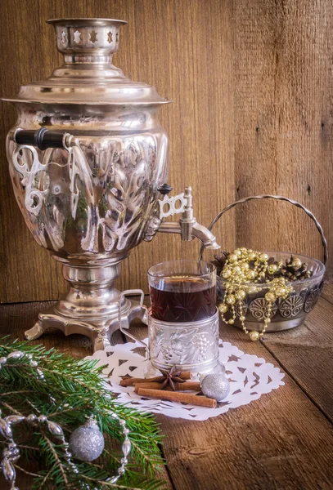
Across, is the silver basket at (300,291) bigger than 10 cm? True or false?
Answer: true
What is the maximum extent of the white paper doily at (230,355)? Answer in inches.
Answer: approximately 8.0 in
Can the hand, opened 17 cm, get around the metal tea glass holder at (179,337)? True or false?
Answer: true
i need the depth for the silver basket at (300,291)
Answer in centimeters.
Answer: approximately 118.9 cm
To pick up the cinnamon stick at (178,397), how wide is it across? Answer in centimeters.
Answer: approximately 1.0 cm
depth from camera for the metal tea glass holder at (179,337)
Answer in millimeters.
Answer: approximately 1080 mm
